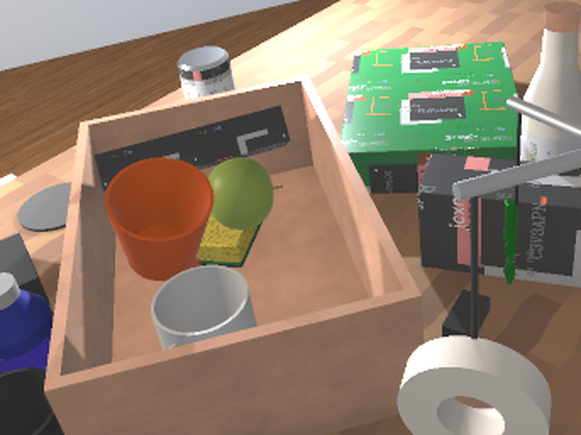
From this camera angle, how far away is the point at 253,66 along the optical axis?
1.12 m

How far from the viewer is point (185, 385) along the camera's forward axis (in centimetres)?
50.1

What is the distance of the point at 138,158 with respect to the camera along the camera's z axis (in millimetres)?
687

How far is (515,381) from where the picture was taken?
0.32 metres

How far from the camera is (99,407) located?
49.7cm

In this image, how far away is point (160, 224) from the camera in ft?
2.10

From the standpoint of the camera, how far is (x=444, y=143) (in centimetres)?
76.0

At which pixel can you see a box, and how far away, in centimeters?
[544, 222], 61.3 centimeters

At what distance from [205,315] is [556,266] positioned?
1.046 ft

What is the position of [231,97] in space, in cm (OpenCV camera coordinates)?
(-6.7, -13.6, 78.7)

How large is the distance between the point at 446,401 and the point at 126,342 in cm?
38.4

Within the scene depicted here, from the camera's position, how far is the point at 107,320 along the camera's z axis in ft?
2.19

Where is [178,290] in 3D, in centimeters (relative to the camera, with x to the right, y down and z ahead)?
(-9.5, 6.1, 61.2)
